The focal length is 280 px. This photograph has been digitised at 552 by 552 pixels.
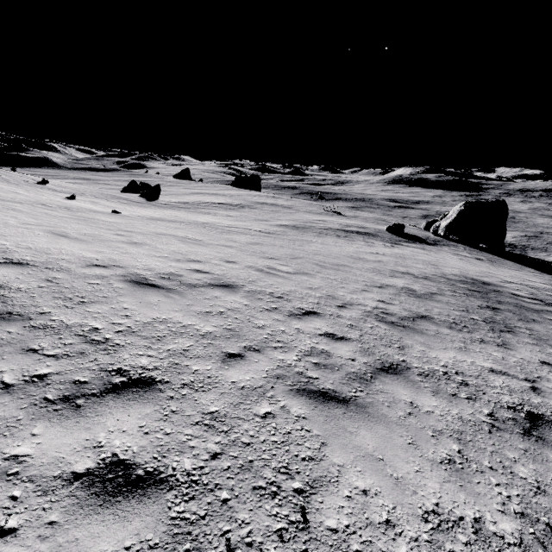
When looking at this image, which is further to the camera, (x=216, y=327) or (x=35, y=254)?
(x=35, y=254)

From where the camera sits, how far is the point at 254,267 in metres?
9.48

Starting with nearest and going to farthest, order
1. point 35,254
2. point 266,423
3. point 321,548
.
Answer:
1. point 321,548
2. point 266,423
3. point 35,254

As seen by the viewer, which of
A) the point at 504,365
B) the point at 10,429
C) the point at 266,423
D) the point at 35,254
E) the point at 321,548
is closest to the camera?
the point at 321,548

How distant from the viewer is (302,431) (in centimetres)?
301

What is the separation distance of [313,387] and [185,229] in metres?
13.9

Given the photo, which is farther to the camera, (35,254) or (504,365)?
(504,365)

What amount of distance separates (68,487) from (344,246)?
19.5m

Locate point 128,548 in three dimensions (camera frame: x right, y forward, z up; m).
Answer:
(-0.93, 1.74, -1.72)

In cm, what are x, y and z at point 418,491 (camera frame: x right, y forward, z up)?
(139, 269, -210)

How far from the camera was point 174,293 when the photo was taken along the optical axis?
5660 mm

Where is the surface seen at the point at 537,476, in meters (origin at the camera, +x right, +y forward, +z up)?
(3.14, 3.31, -2.41)

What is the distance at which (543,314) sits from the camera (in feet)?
38.7

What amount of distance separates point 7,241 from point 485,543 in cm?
908

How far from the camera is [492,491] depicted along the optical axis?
2.94 meters

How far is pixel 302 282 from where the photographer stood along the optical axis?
29.6 ft

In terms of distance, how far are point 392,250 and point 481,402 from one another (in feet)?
59.9

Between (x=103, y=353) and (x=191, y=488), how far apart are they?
2.03 metres

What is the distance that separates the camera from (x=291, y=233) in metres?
22.9

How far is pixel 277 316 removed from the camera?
230 inches

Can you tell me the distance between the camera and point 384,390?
4188mm

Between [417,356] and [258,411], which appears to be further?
[417,356]

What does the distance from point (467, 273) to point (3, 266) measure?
21.2 meters
